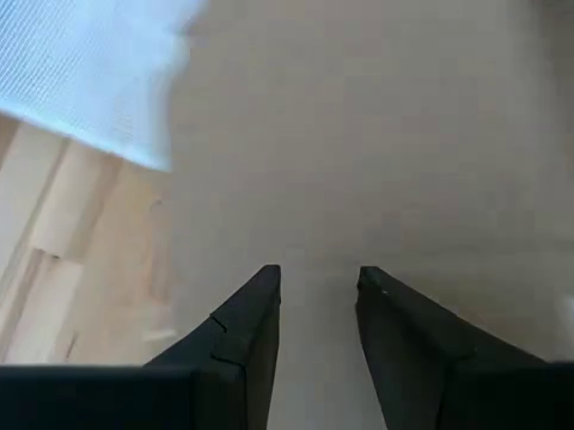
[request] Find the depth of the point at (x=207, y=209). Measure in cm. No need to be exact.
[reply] Somewhere near 23cm.
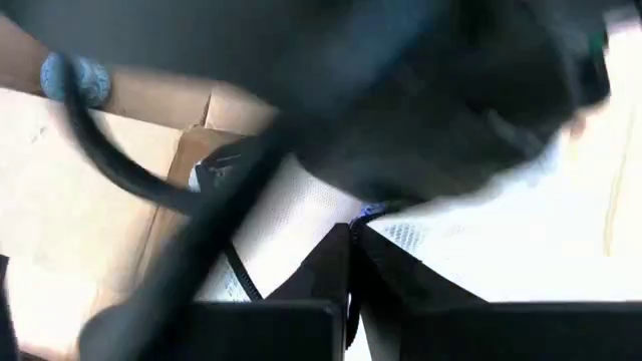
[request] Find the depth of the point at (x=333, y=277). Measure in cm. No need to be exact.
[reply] Somewhere near 7cm.
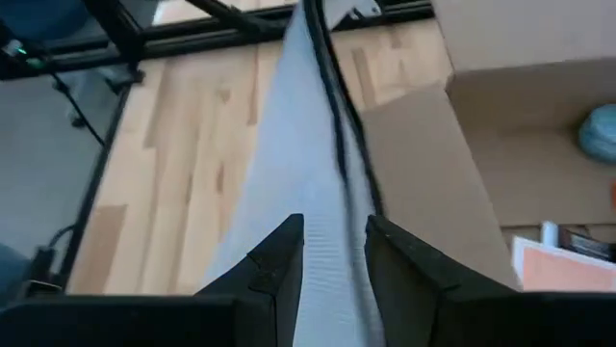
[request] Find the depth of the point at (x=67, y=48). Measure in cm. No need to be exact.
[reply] Somewhere near 59cm.
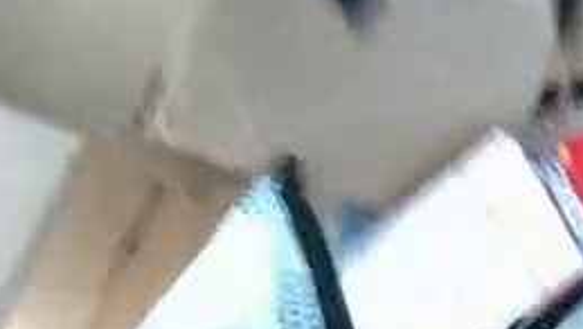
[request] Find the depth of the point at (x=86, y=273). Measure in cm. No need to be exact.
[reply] Somewhere near 37cm.
